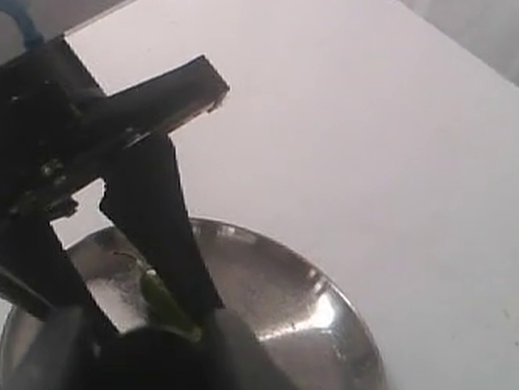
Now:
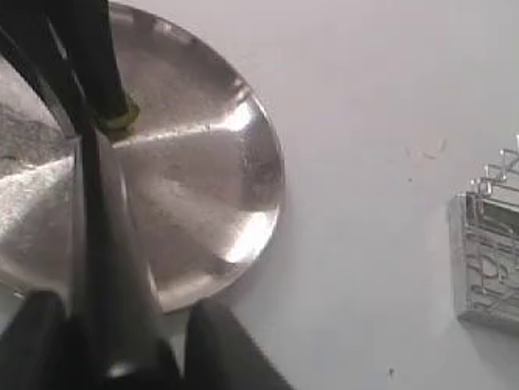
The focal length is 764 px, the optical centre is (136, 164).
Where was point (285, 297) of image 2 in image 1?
out of view
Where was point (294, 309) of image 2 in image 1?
out of view
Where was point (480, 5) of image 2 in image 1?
out of view
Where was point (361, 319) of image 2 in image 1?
out of view
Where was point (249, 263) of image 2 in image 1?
out of view
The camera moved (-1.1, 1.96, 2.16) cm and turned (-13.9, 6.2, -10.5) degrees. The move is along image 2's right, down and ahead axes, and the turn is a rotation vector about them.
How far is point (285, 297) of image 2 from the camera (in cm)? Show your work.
Match in image 1: out of view, so can't triangulate
Depth ~ 49.9 cm
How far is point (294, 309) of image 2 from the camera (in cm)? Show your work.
Match in image 1: out of view, so can't triangulate
Depth ~ 49.5 cm
